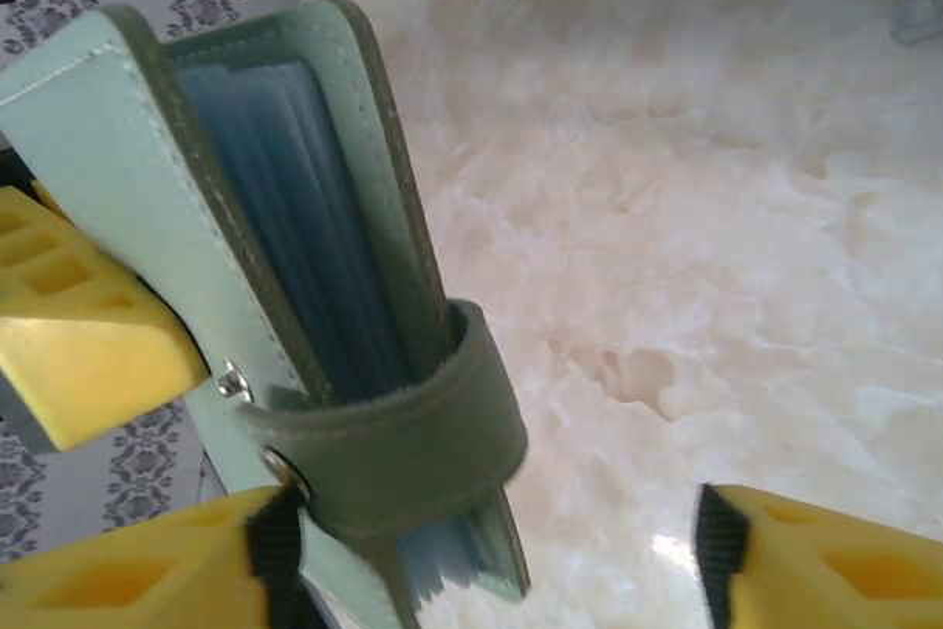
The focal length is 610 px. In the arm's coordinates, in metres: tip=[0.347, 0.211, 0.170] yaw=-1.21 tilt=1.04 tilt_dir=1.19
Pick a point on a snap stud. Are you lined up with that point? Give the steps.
Snap stud: at (282, 467)
Spot straight below the gripper: (499, 515)
Gap right in the picture ≈ -0.009 m
Gap up in the picture ≈ 0.009 m
Picture right, in the arm's axes = (cos(yaw), sin(yaw)) = (cos(-1.21), sin(-1.21)) = (0.353, -0.936)
Picture up, in the arm's axes = (-sin(yaw), cos(yaw)) = (0.936, 0.353)
Move = gap right × picture right + gap up × picture up = -0.009 × (0.353, -0.936) + 0.009 × (0.936, 0.353) = (0.005, 0.012) m
Target = tip + move = (0.347, 0.211) + (0.005, 0.012) = (0.352, 0.223) m
Distance to move = √(0.005² + 0.012²) = 0.013 m
Lined up (within 0.02 m)? 0.013 < 0.02, so yes
